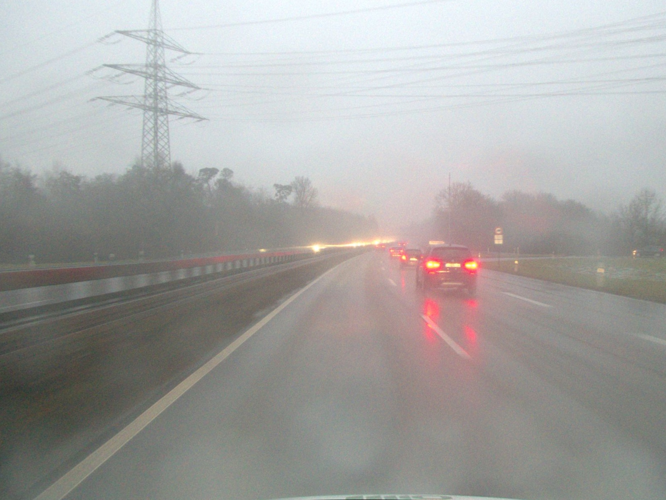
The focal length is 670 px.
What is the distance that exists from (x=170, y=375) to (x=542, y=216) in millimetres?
46701

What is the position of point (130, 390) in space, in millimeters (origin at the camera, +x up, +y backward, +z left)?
(-1422, -7247, 2150)

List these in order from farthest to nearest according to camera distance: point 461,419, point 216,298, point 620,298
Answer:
point 620,298 → point 216,298 → point 461,419

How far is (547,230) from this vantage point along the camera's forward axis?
167 feet

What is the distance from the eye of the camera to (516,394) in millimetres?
7068

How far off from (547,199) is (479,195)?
5.13 m

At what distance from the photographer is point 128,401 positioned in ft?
21.9

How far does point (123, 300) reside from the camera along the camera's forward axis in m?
10.9

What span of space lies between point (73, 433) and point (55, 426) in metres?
0.32

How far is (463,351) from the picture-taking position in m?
10.2

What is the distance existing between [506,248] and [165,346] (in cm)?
4450

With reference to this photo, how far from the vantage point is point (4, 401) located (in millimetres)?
6730

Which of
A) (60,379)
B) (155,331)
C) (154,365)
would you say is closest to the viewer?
(60,379)

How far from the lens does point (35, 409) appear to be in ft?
19.9

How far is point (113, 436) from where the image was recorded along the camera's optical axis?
5.46m

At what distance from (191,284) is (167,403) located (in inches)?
341

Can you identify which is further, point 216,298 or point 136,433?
point 216,298

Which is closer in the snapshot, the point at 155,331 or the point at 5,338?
the point at 5,338

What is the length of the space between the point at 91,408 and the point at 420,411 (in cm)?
305

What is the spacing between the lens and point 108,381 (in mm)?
7555

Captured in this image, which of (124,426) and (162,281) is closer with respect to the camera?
(124,426)

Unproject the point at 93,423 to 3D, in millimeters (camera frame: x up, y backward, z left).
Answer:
(-1441, -5988, 2090)

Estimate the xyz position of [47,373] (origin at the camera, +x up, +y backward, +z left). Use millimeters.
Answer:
(-1344, -7887, 3274)
